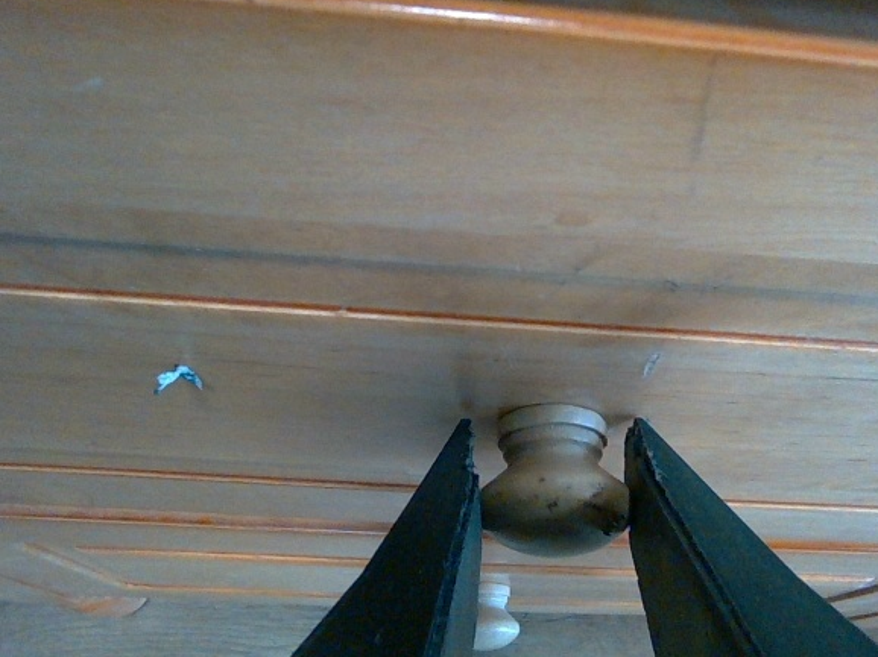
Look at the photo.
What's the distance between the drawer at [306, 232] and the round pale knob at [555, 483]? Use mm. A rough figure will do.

49

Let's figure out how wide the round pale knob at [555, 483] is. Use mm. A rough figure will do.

18

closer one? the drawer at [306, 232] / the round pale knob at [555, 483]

drawer

